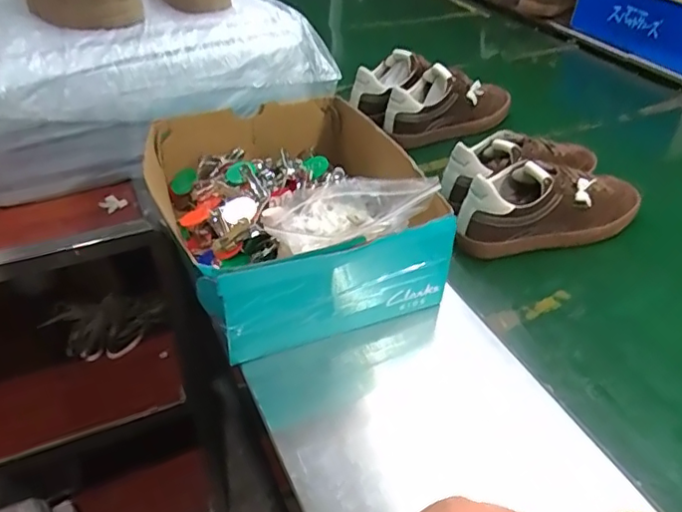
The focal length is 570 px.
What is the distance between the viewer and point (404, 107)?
0.84 m

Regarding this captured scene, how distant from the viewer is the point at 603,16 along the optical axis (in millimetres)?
1185

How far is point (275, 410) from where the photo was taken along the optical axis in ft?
1.86

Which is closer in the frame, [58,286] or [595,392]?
[595,392]

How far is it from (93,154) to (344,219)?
1.170 ft

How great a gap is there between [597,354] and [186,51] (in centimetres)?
56.1

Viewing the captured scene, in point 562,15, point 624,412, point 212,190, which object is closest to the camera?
point 624,412

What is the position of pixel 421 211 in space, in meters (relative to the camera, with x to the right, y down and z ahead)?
(0.072, -0.040, 0.505)

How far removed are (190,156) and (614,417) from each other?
53.5 cm

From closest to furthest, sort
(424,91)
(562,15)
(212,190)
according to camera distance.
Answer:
1. (212,190)
2. (424,91)
3. (562,15)

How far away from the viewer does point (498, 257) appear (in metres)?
0.69

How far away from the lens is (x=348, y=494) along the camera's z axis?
415mm

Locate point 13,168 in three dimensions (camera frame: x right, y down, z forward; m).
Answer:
(-0.388, -0.103, 0.672)

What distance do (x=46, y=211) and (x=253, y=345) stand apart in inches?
14.43

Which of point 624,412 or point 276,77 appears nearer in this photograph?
point 624,412

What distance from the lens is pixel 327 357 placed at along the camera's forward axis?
1.826 ft

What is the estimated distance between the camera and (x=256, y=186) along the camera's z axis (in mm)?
593

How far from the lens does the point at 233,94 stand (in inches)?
27.22

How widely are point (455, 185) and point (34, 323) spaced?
29.69 inches

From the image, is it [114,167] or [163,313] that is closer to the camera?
[114,167]

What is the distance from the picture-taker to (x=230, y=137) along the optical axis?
2.270 feet

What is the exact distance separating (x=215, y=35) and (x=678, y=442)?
650 millimetres

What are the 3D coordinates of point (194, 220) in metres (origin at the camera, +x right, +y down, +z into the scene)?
(-0.159, -0.038, 0.614)
